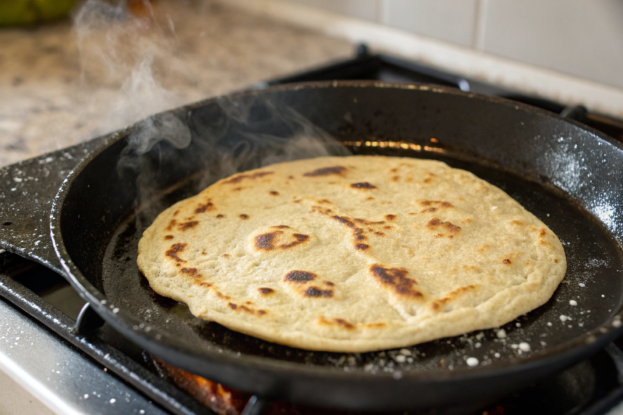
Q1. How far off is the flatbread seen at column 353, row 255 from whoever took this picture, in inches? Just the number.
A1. 14.6

